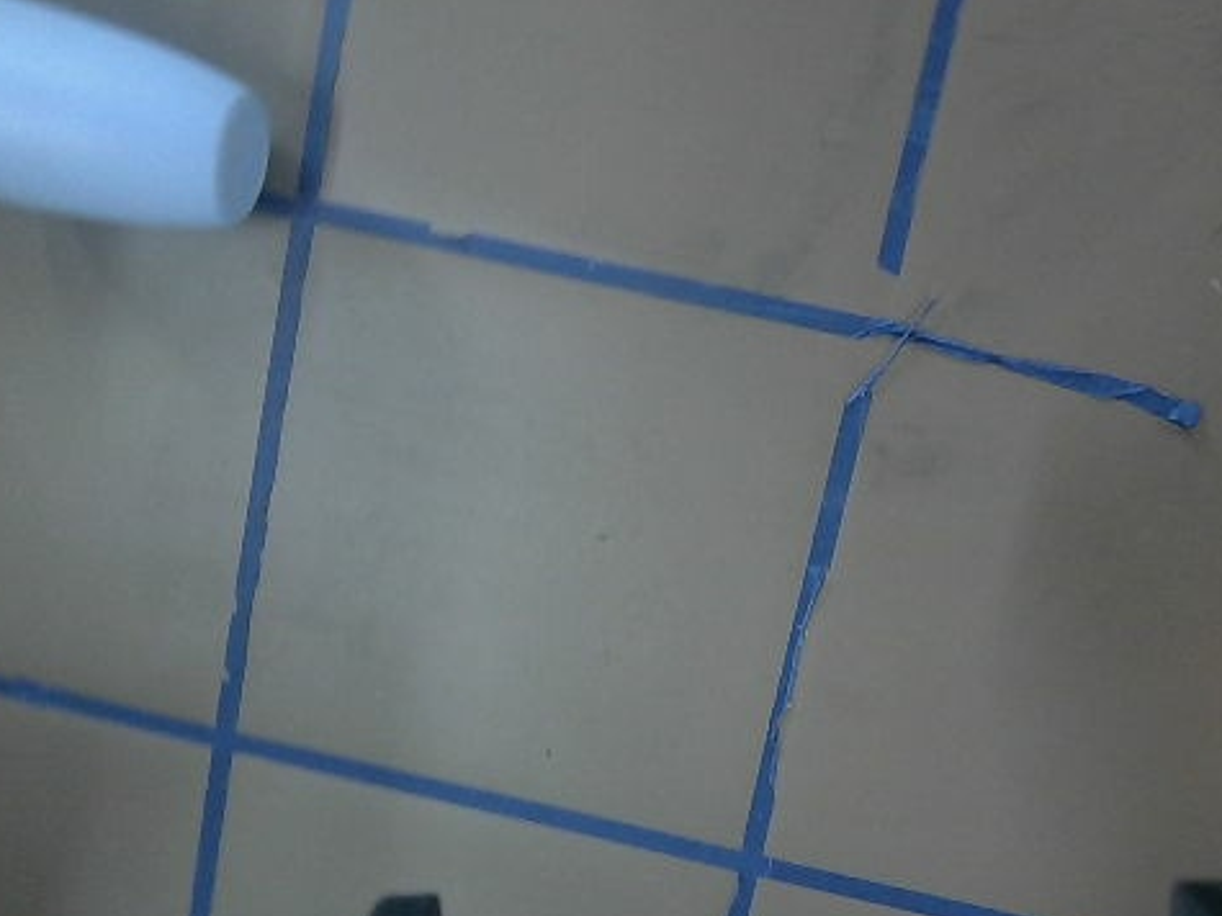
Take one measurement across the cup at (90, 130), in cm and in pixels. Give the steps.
Real size ≈ 7.3 cm
Opposite edges: (70, 214), (116, 29)
Size in pixels = √((116 − 70)² + (214 − 29)²) = 191 px
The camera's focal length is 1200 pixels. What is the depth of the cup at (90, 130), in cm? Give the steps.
Depth = focal length × real size / size in pixels = 1200 × 7.3 / 191 = 45.9 cm
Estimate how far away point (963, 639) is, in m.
0.507
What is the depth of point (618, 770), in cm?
52.8
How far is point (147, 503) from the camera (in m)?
0.529
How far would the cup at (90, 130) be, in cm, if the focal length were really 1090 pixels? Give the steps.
Depth = focal length × real size / size in pixels = 1090 × 7.3 / 191 = 41.7 cm
